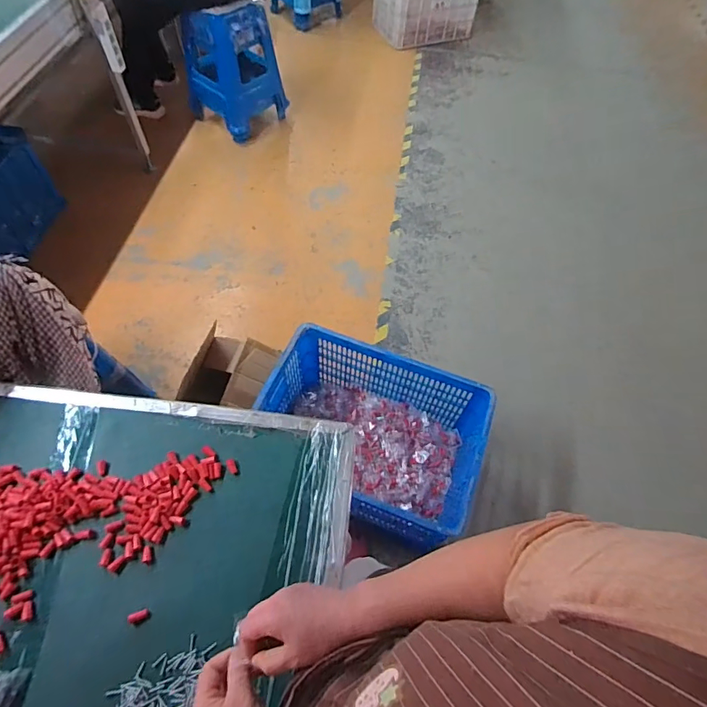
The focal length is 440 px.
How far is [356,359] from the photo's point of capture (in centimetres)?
142.4

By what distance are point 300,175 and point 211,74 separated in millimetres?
639

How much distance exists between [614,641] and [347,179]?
219.6cm

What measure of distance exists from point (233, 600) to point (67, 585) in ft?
0.75

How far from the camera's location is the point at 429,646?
0.952ft

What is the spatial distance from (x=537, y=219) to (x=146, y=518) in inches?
78.33

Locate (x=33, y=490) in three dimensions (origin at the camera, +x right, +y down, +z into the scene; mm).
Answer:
(-475, 204, 658)

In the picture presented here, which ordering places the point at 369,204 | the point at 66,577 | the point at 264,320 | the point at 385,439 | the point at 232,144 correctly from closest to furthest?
the point at 66,577 → the point at 385,439 → the point at 264,320 → the point at 369,204 → the point at 232,144

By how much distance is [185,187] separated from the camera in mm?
2136

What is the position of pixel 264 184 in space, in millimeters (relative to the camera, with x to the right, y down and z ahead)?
(-438, -836, 2189)

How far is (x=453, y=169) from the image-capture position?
2.31 m

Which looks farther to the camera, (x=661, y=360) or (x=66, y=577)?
(x=661, y=360)

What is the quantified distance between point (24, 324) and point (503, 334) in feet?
5.24

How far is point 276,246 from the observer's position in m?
2.00

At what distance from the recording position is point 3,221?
174.1cm

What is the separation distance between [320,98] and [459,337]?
1687 mm

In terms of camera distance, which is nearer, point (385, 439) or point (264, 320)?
point (385, 439)

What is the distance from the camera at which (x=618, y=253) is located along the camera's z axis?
75.56 inches

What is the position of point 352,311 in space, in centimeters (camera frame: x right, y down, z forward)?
(-0.4, -17.0, 181.3)

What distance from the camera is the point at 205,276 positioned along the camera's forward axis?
1.86 metres

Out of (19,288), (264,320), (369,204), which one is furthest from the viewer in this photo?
(369,204)

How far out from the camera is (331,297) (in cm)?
184.5

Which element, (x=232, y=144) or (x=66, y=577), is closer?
(x=66, y=577)
